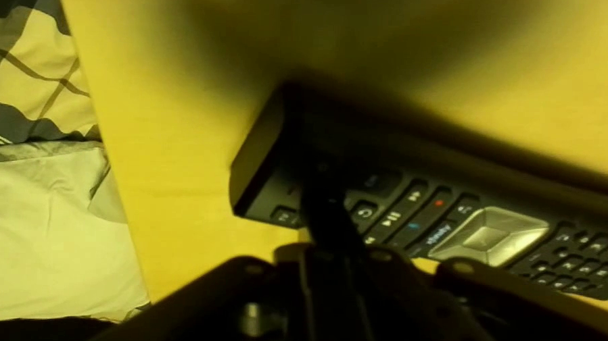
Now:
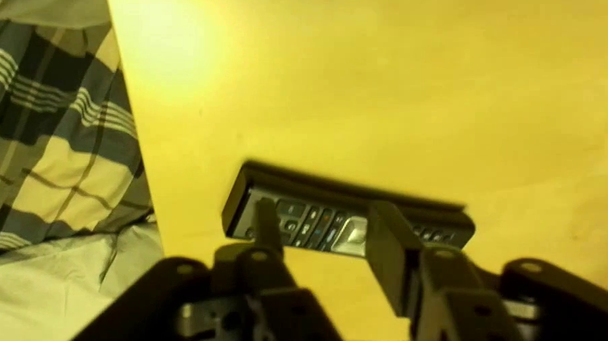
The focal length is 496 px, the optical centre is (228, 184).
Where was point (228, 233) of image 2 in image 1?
[240, 206]
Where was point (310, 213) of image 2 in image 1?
[409, 192]
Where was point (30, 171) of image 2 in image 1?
[6, 54]
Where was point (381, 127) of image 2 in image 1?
[603, 27]
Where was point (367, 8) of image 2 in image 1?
out of view
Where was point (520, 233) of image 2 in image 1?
out of view
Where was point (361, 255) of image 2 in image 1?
hidden
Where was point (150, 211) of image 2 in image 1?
hidden
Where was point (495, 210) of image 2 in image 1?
out of view
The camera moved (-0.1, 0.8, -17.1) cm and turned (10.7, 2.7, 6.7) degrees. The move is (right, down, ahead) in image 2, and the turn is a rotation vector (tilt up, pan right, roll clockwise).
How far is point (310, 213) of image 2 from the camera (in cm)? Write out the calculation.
Same point in image 1: (409, 192)
Lens distortion: small
Without the rotation = (409, 192) rotated by (-10.7, -2.7, -6.7) degrees = (391, 265)
Disparity in x = 391 - 310 = 81 px
Pixels from centre = 391 - 228 = 163 px
Depth = (focal length · move right - pixels from centre · move ahead) / disparity = (496 · (-0.1) - 163 · (-17.1)) / 81 = (-49.6 - (-2787.3)) / 81 = 2737.7 / 81 = 33.8 cm
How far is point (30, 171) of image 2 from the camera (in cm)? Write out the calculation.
Same point in image 1: (6, 54)
Lens distortion: small
Without the rotation = (6, 54) rotated by (-10.7, -2.7, -6.7) degrees = (-25, 175)
Disparity in x = -25 - 30 = -55 px
Pixels from centre = -25 - 228 = -253 px
Depth = (focal length · move right - pixels from centre · move ahead) / disparity = (496 · (-0.1) - (-253) · (-17.1)) / (-55) = (-49.6 - 4326.3) / (-55) = -4375.9 / (-55) = 79.6 cm
